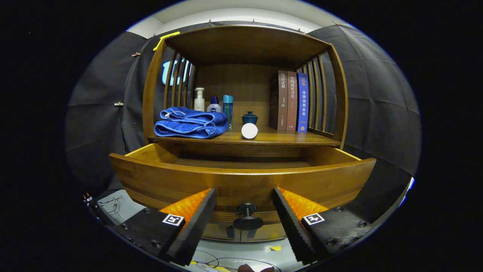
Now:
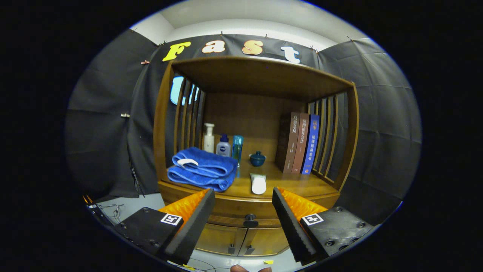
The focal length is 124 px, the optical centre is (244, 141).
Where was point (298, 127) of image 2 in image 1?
[286, 83]
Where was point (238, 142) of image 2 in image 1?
[228, 100]
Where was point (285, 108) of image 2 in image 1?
[273, 73]
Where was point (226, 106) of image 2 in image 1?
[215, 75]
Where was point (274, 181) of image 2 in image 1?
[269, 134]
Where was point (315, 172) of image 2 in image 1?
[312, 130]
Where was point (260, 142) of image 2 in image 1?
[251, 105]
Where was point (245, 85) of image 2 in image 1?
[232, 51]
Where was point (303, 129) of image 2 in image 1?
[292, 85]
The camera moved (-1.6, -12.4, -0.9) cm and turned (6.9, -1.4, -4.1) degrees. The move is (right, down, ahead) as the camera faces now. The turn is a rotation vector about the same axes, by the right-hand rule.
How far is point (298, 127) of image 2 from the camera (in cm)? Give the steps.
Same point in image 1: (286, 83)
Lens distortion: too large to triangulate
Depth ≈ 42.4 cm
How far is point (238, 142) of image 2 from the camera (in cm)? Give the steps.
Same point in image 1: (228, 100)
Lens distortion: too large to triangulate
Depth ≈ 46.5 cm
